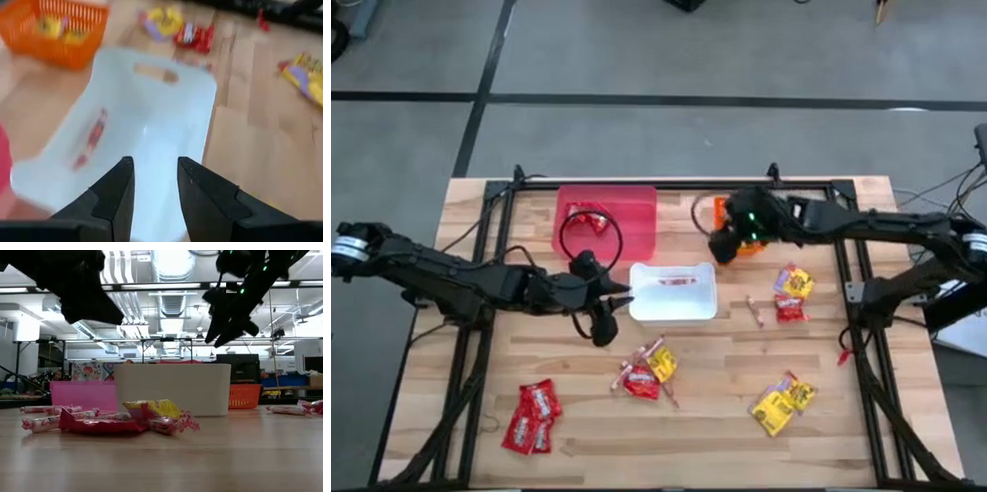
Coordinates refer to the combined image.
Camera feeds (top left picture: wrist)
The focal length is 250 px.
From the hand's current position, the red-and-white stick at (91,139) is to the left.
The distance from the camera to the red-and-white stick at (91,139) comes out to 29.4 cm.
